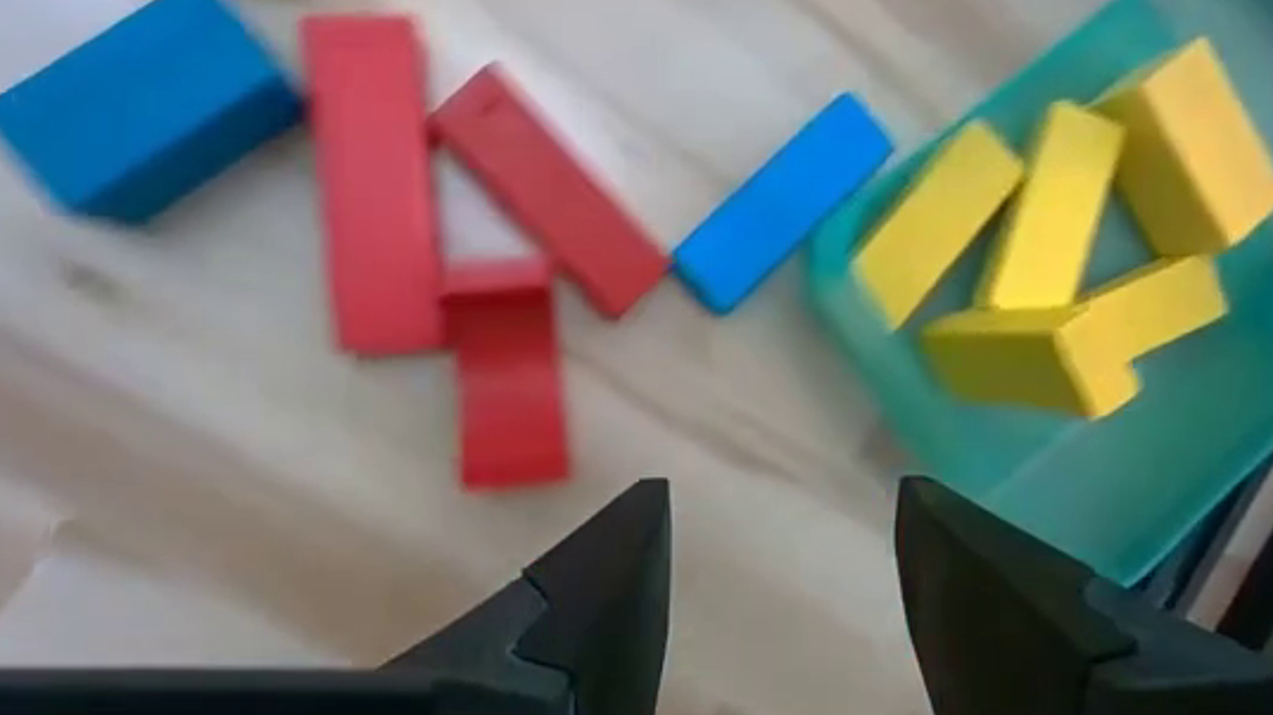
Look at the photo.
Tip to tip, the blue block at 165,96 measures about 5.8 centimeters.
Of the blue block at 165,96 and the yellow wooden bar block at 1041,250, the camera is closer to the blue block.
